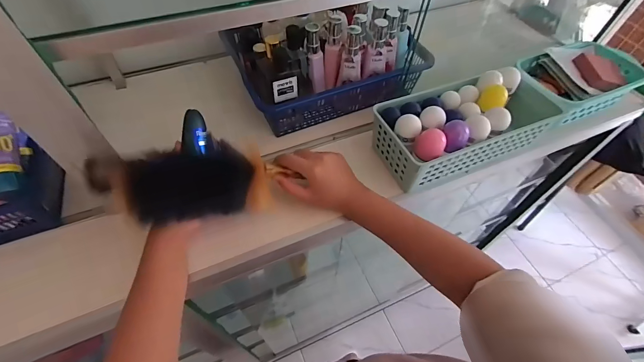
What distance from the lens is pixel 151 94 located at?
67.0 cm

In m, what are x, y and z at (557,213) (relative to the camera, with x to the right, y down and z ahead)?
(1.277, 0.178, 1.678)

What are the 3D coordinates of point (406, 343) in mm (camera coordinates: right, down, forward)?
(355, 684, 1300)

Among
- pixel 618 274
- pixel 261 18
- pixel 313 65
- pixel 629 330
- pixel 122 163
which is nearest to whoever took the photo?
pixel 122 163

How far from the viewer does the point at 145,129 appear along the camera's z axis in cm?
67.9

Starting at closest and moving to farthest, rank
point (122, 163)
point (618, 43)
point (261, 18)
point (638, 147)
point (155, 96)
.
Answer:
1. point (122, 163)
2. point (261, 18)
3. point (155, 96)
4. point (638, 147)
5. point (618, 43)

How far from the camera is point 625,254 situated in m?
1.58

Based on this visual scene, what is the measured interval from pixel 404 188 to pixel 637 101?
586mm

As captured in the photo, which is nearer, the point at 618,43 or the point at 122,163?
the point at 122,163

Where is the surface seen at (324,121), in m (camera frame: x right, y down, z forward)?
(0.004, -0.113, 0.592)

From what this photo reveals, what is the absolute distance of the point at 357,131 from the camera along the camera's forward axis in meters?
0.56

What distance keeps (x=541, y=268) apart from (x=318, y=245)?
1.14 m

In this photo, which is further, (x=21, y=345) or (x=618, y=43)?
(x=618, y=43)

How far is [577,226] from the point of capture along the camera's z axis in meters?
1.65

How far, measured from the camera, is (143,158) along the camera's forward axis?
1.276 ft

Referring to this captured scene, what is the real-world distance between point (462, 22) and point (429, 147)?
619 millimetres

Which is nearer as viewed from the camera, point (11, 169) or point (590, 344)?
point (590, 344)

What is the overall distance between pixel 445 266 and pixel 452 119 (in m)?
0.22

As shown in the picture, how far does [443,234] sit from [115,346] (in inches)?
16.01

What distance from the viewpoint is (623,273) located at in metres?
1.54

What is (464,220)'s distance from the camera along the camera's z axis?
1.37 m

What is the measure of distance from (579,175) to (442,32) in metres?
1.16

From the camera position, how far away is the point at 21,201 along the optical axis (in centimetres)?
38.7
